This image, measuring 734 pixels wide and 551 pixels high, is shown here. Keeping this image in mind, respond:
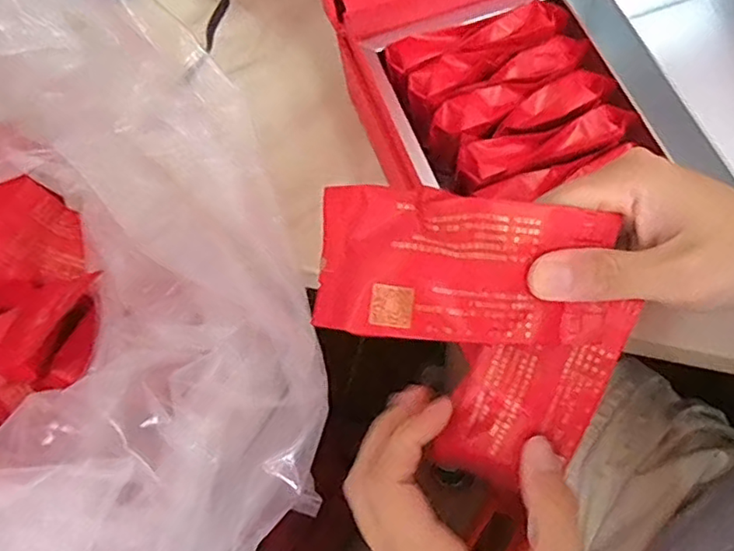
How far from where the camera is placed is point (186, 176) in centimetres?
35.9

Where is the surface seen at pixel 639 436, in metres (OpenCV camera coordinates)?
(0.241, 0.142, 0.495)

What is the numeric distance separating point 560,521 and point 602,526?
0.291 m

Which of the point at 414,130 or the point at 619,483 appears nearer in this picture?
the point at 414,130

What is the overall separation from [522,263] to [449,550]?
11.2 centimetres

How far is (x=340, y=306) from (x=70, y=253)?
0.269 meters

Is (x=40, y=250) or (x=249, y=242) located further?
(x=40, y=250)

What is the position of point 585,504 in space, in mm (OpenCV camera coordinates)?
(187, 196, 483)

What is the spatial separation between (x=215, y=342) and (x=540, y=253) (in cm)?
17.7

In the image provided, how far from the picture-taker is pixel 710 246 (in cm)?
20.7

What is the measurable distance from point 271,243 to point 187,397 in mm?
97

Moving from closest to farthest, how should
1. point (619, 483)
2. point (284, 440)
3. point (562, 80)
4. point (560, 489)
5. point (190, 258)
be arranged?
point (560, 489), point (284, 440), point (190, 258), point (562, 80), point (619, 483)

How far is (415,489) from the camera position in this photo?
22.5 cm

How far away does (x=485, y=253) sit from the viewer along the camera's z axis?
21.6 cm

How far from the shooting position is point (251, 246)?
350 millimetres

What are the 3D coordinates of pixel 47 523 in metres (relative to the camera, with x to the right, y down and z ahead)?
(-0.138, 0.109, 0.279)

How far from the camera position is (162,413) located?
289 millimetres

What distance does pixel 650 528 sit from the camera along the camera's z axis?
0.436 metres

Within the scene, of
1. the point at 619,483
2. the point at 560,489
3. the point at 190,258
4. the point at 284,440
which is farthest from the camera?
the point at 619,483

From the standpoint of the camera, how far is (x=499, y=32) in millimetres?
413

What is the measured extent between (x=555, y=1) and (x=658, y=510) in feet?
1.309

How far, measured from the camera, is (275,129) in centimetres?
47.7

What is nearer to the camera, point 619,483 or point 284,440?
point 284,440
